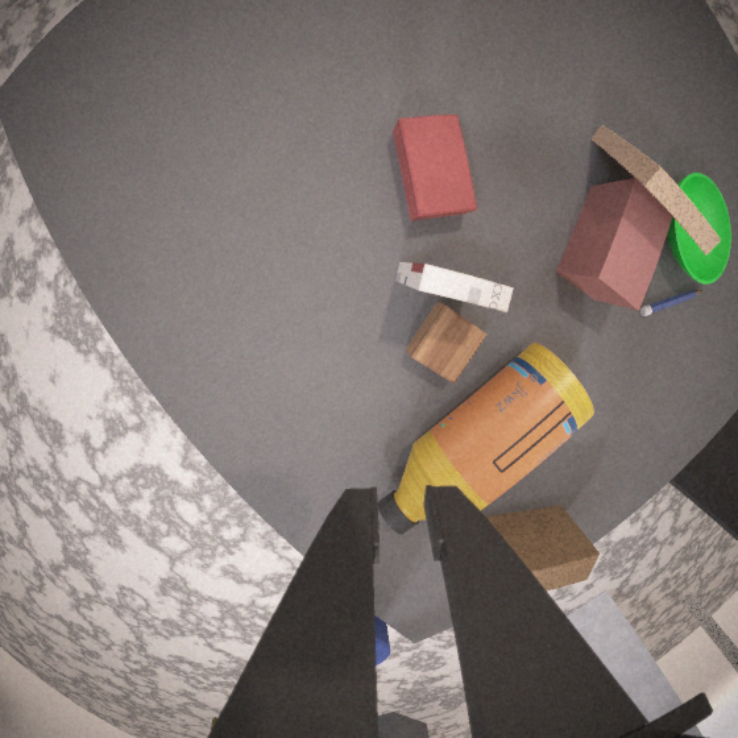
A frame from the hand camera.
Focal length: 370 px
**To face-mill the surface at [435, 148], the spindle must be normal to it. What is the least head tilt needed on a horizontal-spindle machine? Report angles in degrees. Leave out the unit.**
90

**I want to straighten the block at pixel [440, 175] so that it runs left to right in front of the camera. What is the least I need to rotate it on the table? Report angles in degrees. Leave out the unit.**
79

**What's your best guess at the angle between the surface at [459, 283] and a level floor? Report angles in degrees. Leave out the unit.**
0

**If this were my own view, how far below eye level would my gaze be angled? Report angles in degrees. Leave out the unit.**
72

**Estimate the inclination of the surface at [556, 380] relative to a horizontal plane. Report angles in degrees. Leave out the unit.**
40

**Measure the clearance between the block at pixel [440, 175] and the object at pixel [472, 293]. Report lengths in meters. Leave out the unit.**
0.028

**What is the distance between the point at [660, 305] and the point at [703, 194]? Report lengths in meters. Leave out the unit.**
0.119

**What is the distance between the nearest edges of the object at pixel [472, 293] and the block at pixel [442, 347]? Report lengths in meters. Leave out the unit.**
0.007

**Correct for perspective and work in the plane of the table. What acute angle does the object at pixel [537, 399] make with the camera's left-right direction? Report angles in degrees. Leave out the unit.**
41

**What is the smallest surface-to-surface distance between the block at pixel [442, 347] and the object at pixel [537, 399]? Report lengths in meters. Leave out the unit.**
0.015

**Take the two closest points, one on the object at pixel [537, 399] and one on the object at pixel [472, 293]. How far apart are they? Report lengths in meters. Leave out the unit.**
0.049

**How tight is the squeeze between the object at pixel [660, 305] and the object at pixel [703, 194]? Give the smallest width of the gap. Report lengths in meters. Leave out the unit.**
0.019

